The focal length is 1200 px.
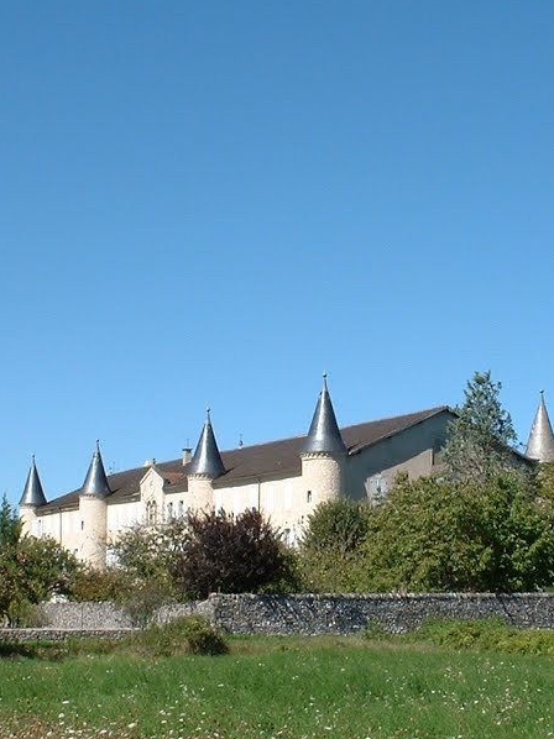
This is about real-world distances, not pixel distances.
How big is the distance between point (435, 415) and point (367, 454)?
18.3 feet

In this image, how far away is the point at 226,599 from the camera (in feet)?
113

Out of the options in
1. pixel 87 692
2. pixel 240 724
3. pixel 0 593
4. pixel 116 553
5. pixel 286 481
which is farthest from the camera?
pixel 286 481

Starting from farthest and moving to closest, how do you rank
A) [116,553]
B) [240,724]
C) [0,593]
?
[116,553]
[0,593]
[240,724]

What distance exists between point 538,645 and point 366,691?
14184 mm

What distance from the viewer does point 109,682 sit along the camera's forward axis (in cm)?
1925

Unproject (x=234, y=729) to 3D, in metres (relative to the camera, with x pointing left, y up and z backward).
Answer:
(0.49, -4.09, -13.48)

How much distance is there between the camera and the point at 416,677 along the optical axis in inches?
739

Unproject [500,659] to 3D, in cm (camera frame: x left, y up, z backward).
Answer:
(-466, -606, -2467)

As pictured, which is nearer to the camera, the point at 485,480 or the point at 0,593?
the point at 0,593

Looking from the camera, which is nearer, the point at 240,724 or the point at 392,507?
the point at 240,724

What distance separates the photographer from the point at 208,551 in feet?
136

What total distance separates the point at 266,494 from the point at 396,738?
199 ft

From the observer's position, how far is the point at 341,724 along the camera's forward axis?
1363 cm

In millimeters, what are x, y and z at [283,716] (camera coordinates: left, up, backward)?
(-79, -4232, -14479)

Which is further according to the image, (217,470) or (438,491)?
(217,470)

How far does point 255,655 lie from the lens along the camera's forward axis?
86.9 ft

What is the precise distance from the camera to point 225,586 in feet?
135

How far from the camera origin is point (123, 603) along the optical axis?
41.6 meters

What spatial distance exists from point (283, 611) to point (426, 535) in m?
9.86

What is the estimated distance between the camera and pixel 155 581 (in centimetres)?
4366

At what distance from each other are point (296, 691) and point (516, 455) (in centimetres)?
5254

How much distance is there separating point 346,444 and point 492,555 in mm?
29838
